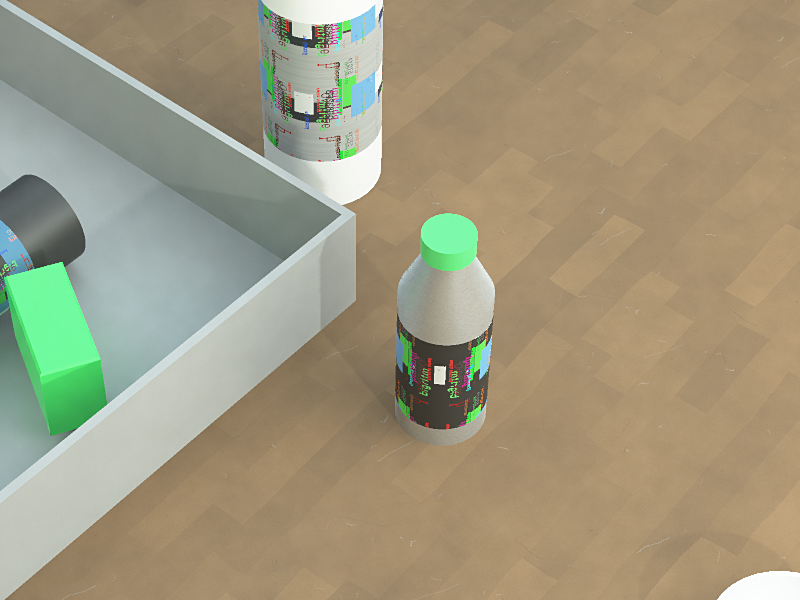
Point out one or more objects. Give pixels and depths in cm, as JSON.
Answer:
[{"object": "block", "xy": [56, 347], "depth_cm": 107.6}]

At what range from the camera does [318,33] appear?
1132 mm

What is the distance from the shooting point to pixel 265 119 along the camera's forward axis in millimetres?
1213

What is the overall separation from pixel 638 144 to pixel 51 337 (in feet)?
1.397

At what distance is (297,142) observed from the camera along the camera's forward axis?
3.935 ft

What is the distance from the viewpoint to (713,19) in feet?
4.502

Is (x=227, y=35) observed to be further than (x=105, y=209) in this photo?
Yes

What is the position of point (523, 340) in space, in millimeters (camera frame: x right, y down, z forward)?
(74, 24, 1163)

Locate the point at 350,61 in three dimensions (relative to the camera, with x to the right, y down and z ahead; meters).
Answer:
(-0.030, -0.143, 1.154)

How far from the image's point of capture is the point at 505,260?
120.8 centimetres

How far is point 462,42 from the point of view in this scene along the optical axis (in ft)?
4.431

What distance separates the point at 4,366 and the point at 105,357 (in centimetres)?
5.9

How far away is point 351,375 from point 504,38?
32.8 cm

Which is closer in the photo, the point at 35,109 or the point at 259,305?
the point at 259,305

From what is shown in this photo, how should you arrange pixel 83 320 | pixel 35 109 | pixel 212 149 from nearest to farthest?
1. pixel 83 320
2. pixel 212 149
3. pixel 35 109

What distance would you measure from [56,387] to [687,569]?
1.189 feet

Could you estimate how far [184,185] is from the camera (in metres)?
1.229

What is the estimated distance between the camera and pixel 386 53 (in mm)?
1341
